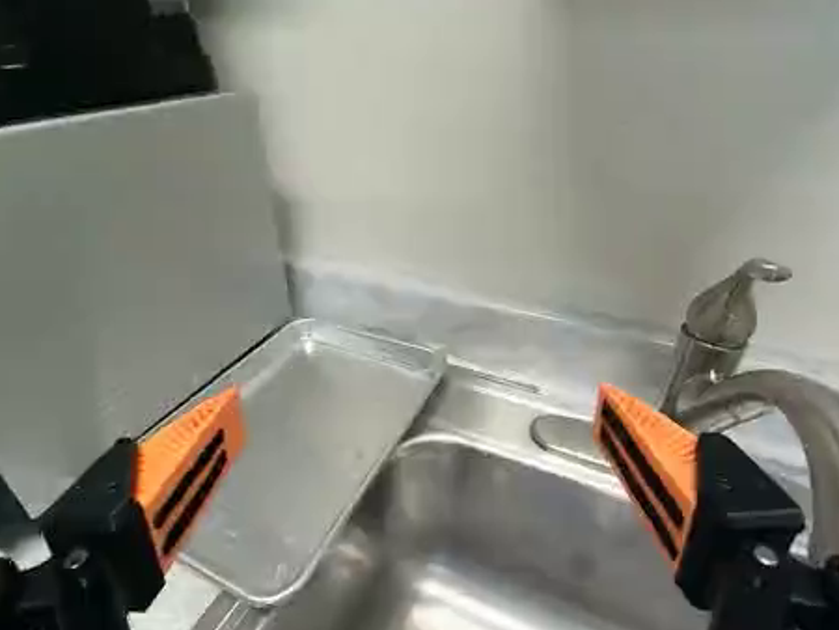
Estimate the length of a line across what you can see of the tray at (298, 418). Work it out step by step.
Actual span ≈ 31.7 cm
Edges: (198, 567), (356, 332)
Span in the image = √((356 - 198)² + (567 - 332)²) = 283 px
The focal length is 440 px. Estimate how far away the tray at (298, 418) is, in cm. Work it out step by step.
Depth = focal length × actual span / span in the image = 440 × 31.7 / 283 = 49.3 cm
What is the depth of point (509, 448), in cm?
45.9
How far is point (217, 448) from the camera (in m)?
0.158
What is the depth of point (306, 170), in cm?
57.8
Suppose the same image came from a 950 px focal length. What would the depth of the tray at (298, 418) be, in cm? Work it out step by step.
Depth = focal length × actual span / span in the image = 950 × 31.7 / 283 = 106.4 cm
